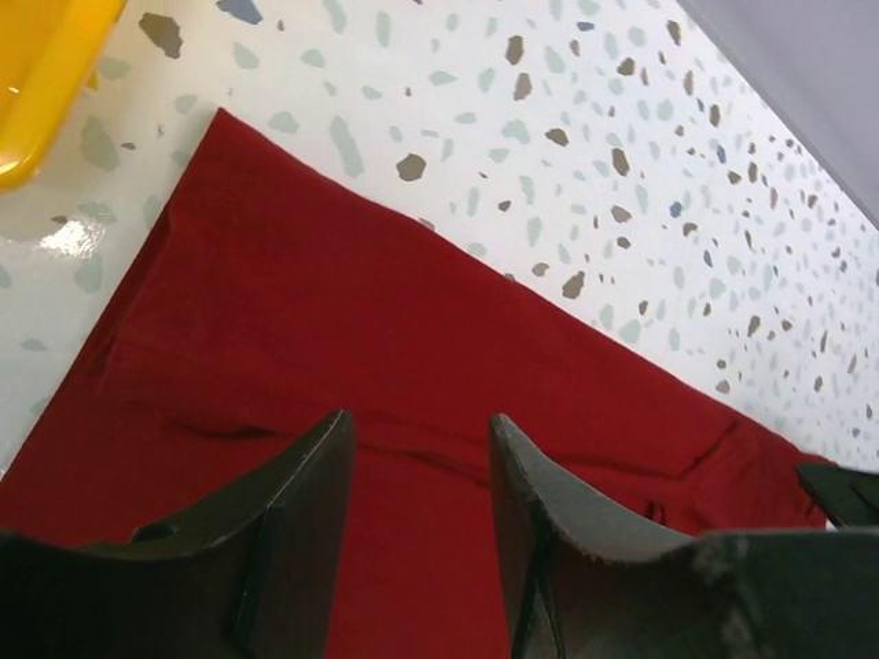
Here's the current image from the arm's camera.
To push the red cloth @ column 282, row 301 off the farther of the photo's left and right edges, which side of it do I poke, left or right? Left
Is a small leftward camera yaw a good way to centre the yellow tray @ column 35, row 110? Yes
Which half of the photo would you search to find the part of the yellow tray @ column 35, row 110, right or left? Left
